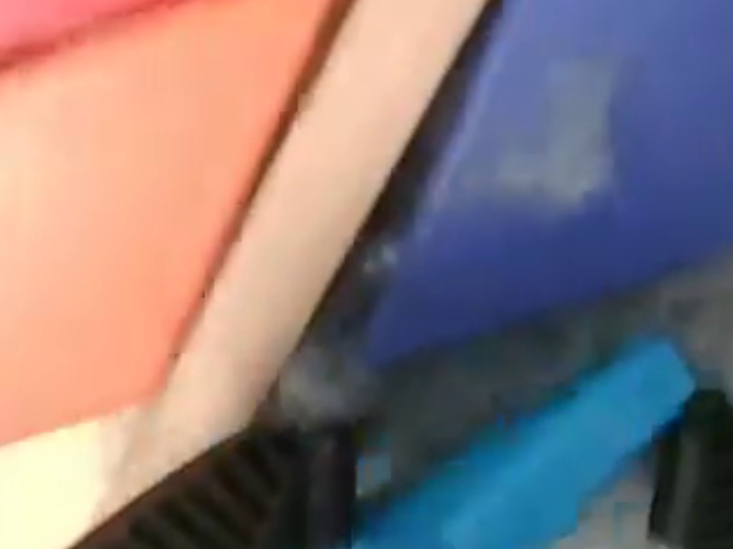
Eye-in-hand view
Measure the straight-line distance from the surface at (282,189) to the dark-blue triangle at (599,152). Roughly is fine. The estimated distance from the dark-blue triangle at (599,152) to the surface at (282,189) is 3 cm.
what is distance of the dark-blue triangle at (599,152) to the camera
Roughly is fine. Looking through the camera, the dark-blue triangle at (599,152) is about 10 cm away.
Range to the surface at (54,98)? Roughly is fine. The camera is separated from the surface at (54,98) by 9 cm.
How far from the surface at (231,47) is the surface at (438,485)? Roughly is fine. The direct distance between the surface at (438,485) and the surface at (231,47) works out to 5 cm.
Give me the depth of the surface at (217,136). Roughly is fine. Along the camera's viewing axis, the surface at (217,136) is 10 cm out.
